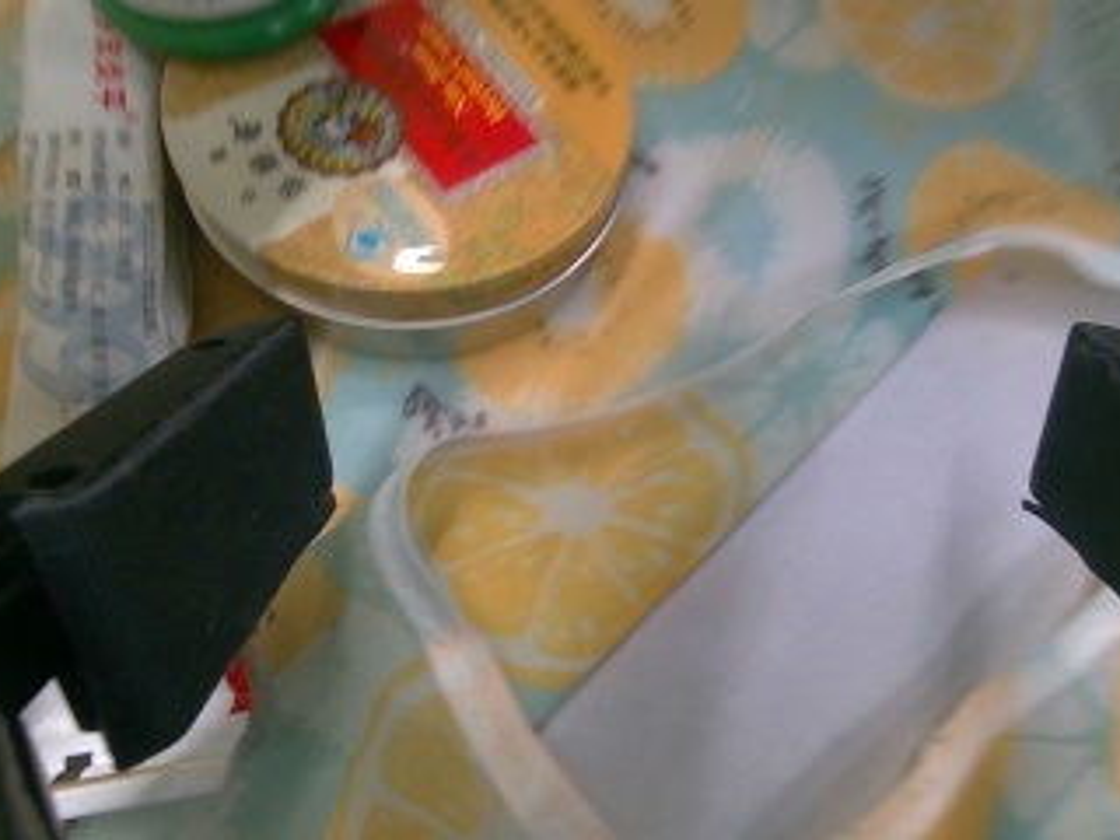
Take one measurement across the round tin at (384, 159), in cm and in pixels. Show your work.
True size ≈ 6.5 cm
Opposite edges: (173, 159), (624, 159)
Size in pixels = 624 - 173 = 451 px
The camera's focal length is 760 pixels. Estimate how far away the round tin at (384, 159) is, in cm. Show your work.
Depth = focal length × true size / size in pixels = 760 × 6.5 / 451 = 11.0 cm
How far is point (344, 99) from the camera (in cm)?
11.4
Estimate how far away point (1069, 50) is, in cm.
15.6
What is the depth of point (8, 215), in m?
0.122
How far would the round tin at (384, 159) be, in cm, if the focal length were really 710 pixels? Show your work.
Depth = focal length × true size / size in pixels = 710 × 6.5 / 451 = 10.2 cm
